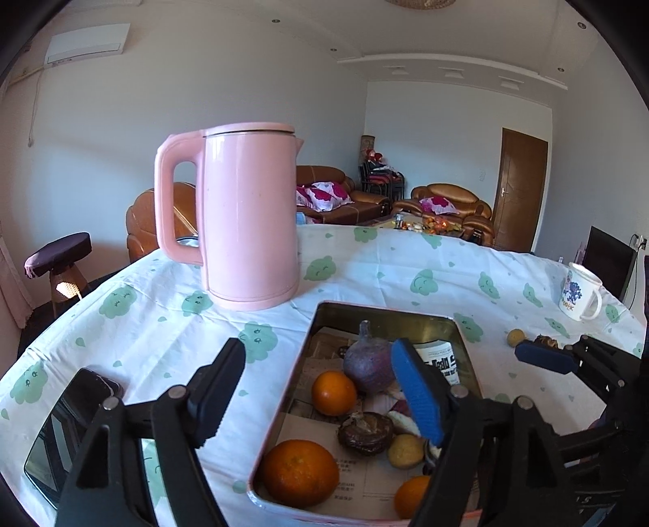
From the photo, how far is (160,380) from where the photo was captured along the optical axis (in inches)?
7.33

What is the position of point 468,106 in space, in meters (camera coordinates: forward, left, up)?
(2.847, -2.536, 2.880)

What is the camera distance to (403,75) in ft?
10.026

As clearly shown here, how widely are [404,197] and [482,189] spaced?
1.459m

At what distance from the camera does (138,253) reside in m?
1.467

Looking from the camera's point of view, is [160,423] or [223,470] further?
[223,470]

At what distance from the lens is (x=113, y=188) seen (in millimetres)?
1478

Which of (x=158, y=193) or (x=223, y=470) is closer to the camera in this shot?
(x=223, y=470)

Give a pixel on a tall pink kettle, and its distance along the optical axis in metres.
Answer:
(248, 219), 0.271 metres

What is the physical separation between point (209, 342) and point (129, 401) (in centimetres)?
11.3

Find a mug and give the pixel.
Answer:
(577, 290)

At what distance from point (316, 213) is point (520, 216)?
348.6cm

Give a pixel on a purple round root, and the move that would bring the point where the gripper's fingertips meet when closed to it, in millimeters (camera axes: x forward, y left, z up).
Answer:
(367, 365), offset (49, -38, -33)

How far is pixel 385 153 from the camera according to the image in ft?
13.254

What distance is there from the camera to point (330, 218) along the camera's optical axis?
2.407 m

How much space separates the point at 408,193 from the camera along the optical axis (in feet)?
13.320

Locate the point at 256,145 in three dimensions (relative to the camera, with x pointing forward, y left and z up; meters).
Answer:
(0.236, 0.066, 0.143)

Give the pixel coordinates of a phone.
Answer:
(69, 430)

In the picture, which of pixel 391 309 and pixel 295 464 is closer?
pixel 295 464

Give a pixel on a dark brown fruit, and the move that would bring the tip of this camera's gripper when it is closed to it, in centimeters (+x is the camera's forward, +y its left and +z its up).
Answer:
(365, 432), offset (1.1, -3.2, -7.0)

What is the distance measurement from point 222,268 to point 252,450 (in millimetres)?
211

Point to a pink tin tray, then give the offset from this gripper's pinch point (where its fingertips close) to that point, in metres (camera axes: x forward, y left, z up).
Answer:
(387,313), offset (0.113, -0.072, -0.002)

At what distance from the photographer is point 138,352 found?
0.690 ft
